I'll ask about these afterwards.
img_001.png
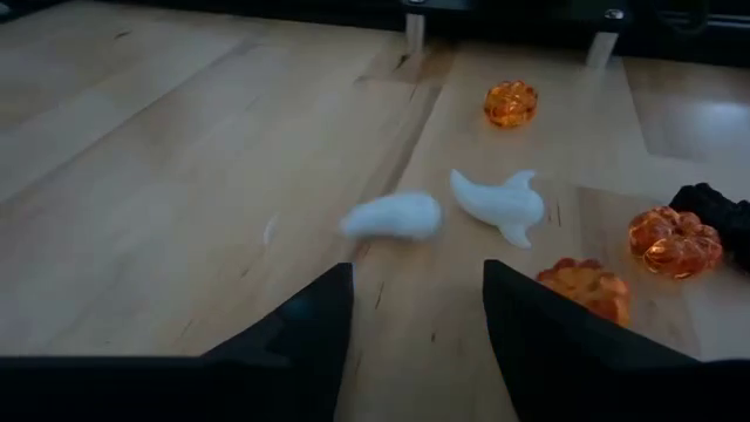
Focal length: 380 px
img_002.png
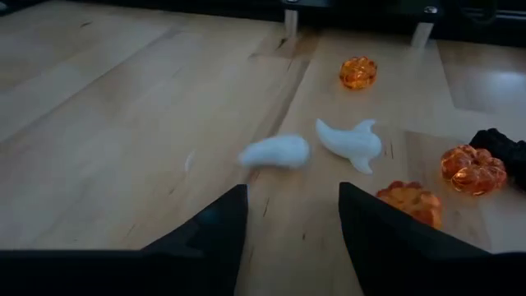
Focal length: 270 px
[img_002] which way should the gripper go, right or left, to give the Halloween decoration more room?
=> Left
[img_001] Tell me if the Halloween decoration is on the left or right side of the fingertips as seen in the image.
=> Right
